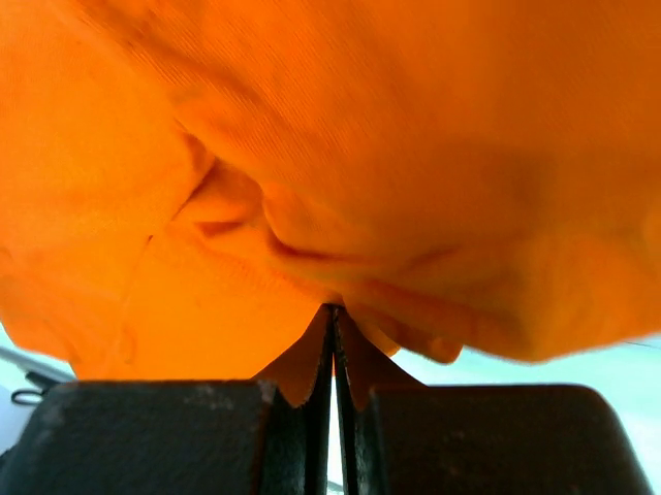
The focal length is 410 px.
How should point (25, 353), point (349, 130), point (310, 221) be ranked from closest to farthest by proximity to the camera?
point (349, 130) → point (310, 221) → point (25, 353)

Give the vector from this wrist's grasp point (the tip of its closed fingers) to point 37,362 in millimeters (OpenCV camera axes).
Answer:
(-343, 106, 310)

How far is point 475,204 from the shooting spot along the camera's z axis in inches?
3.90

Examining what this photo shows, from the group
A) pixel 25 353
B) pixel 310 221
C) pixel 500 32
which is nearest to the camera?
pixel 500 32

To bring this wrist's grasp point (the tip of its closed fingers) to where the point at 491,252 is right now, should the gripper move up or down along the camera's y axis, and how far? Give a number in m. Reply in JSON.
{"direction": "up", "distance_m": 0.018}

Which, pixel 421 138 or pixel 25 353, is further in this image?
pixel 25 353

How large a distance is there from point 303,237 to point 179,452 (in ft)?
0.298

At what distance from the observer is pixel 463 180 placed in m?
0.096

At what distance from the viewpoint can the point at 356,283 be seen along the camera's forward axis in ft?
0.397

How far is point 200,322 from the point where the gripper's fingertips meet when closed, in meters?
0.072

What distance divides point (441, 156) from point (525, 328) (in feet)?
0.175

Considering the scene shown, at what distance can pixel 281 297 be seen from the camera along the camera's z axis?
0.492 ft

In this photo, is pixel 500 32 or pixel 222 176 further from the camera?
pixel 222 176

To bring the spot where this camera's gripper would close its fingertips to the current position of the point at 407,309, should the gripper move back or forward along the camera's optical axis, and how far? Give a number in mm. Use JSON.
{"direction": "back", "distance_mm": 32}

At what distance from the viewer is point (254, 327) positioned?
6.69 inches

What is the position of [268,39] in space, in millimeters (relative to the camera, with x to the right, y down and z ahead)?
(-16, -48, 90)

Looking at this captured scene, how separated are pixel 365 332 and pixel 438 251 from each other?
37 millimetres

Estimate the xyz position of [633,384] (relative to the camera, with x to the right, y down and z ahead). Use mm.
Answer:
(88, 39, 120)

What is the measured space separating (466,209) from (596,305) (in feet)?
0.136

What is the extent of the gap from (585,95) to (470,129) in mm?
22

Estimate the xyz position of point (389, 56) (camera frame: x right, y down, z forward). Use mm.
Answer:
(10, -40, 82)

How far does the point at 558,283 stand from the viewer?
10.2cm

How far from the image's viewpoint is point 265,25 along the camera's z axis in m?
0.089

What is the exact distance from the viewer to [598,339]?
10.6 cm

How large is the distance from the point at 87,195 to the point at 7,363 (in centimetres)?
51.1

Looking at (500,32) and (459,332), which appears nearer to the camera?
(500,32)

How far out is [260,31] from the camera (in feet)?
0.295
